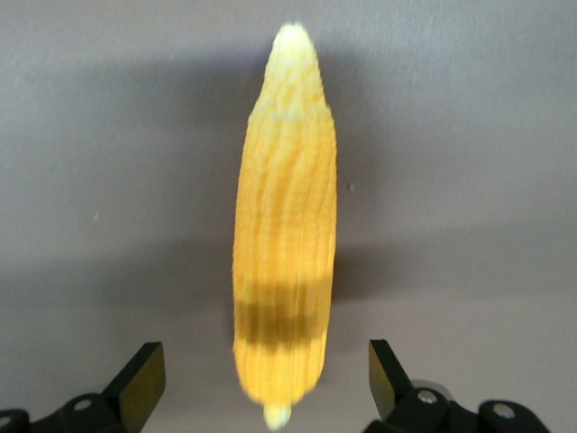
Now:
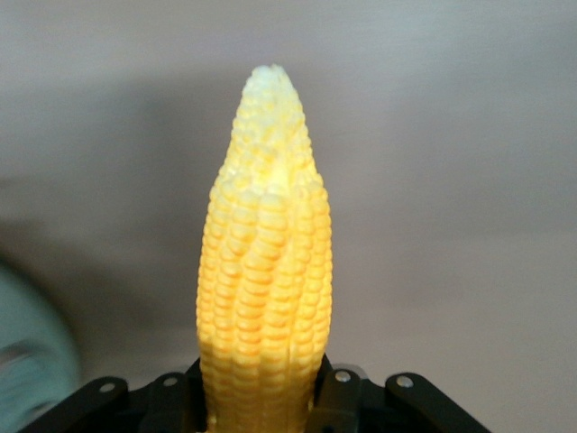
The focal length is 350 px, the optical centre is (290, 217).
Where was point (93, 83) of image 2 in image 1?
out of view
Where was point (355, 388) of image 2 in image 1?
on the gripper
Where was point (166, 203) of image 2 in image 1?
out of view
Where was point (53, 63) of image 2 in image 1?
out of view
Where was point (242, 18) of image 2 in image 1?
out of view
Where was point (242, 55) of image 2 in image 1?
out of view
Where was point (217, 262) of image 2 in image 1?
moved
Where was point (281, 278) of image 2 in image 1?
moved
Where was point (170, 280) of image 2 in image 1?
out of view
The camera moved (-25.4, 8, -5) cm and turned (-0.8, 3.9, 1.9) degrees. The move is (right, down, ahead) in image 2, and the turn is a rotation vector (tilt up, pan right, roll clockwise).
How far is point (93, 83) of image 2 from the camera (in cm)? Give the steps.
Same point in image 1: out of view, so can't triangulate
Depth by eye: about 23.7 cm
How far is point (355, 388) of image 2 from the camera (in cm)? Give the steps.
Same point in image 1: it moves with the camera, so can't triangulate
Depth by eye: about 10.9 cm
